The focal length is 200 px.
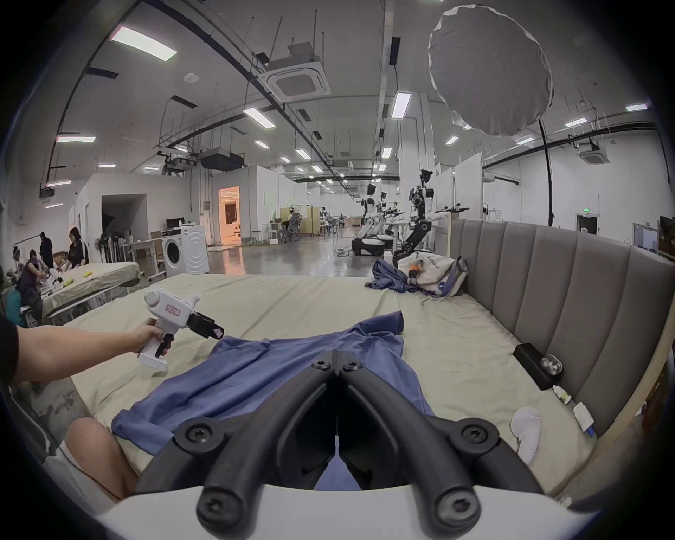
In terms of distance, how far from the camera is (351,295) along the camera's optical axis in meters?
0.885

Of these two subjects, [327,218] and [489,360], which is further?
[327,218]

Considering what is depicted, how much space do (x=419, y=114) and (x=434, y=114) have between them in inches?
28.49

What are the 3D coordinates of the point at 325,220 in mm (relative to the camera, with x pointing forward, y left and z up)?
(7613, 466, 1918)

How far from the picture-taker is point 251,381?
370 mm

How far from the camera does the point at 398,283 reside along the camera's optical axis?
3.079 ft

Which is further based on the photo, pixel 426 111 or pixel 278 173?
pixel 278 173

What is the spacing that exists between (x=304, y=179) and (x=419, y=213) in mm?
6264

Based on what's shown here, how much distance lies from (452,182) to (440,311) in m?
3.220

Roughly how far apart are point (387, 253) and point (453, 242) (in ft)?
9.148

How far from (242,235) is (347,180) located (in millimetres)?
4625

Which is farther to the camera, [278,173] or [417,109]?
[278,173]

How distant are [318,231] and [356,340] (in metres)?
7.389

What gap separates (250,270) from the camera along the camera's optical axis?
11.606 feet

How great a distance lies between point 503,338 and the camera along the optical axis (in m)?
0.456

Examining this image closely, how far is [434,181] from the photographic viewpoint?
3810mm

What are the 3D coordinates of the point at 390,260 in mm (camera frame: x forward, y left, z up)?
(3567, -961, 176)

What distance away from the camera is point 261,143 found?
20.728ft

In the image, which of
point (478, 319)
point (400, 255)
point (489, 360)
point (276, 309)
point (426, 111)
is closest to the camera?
point (489, 360)

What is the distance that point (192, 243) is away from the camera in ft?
8.619

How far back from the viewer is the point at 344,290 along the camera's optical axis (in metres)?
0.938

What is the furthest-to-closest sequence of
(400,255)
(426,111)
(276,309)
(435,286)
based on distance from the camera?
(426,111) > (400,255) > (435,286) > (276,309)

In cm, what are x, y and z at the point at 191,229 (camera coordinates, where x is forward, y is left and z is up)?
(257.0, 230.6, 65.1)
